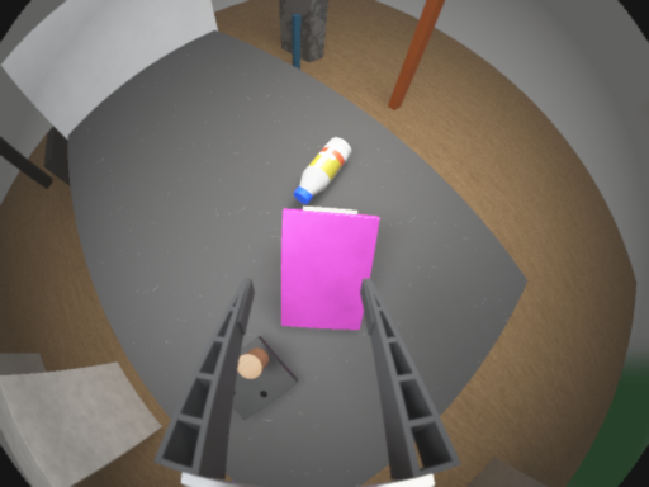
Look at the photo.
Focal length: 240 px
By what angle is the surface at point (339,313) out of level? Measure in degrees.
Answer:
35 degrees
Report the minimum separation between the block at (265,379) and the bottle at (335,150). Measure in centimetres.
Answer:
22.9 cm
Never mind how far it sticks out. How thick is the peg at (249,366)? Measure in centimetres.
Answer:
3.4 cm
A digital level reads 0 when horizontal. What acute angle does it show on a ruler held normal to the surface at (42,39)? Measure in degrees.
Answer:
0 degrees
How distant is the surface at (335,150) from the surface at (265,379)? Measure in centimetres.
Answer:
39.5 cm
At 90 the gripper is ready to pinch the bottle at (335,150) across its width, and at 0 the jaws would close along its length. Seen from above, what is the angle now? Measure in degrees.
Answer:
57 degrees
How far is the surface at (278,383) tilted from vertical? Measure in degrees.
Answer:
90 degrees
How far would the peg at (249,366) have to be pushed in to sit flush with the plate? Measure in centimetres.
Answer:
5.5 cm
